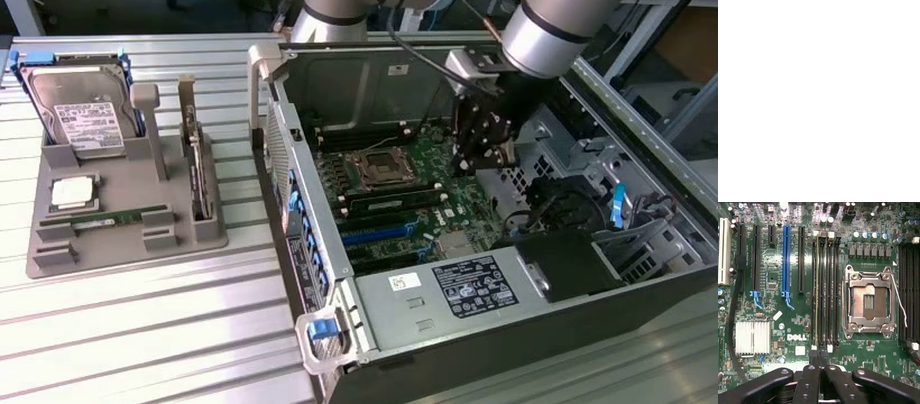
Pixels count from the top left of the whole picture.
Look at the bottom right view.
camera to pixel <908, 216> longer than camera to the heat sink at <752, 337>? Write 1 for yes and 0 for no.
1
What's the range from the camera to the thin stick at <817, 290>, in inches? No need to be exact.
around 9 in
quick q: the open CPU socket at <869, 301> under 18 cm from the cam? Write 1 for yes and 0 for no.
0
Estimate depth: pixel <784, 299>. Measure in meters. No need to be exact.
around 0.23 m
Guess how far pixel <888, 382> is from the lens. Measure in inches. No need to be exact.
around 4 in
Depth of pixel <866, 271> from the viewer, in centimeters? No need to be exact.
around 23 cm
